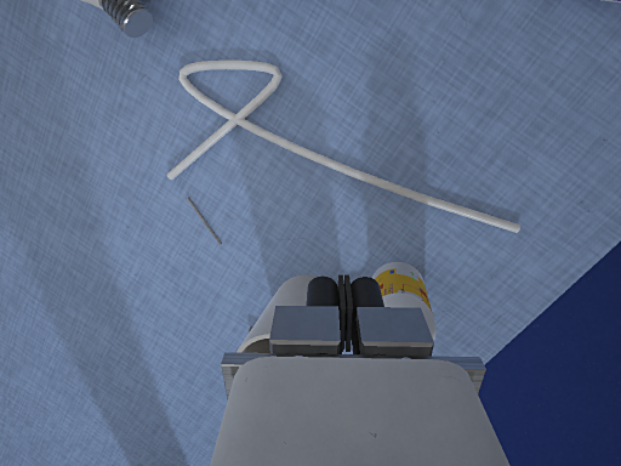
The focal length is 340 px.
What depth does the camera see point (341,194) at? Tell me briefly.
=> Estimated at 285 millimeters.
Estimate the distance from the camera to point (527,295). Tell me briefly.
=> Maybe 278 millimeters.
Determine whether point (231,182) or point (531,92) is closer to the camera. Tell me briefly.
=> It looks like point (531,92) is nearer.
Straight-line distance, point (96,250) to point (231,182)? Tell me briefly.
=> Best guess: 171 millimeters.
Please report the distance between the lens and point (96,250). Tell me briefly.
=> Depth: 354 millimeters.
Can you estimate how far point (527,295) is from point (531,92)? Tell me briefly.
=> Looks like 155 millimeters.
Point (140,254) is how far from the camera? Tell me briefly.
=> Close to 344 millimeters.
Give the depth of point (47,180) relative to the camera. Tell me briefly.
=> It's 341 millimeters away.
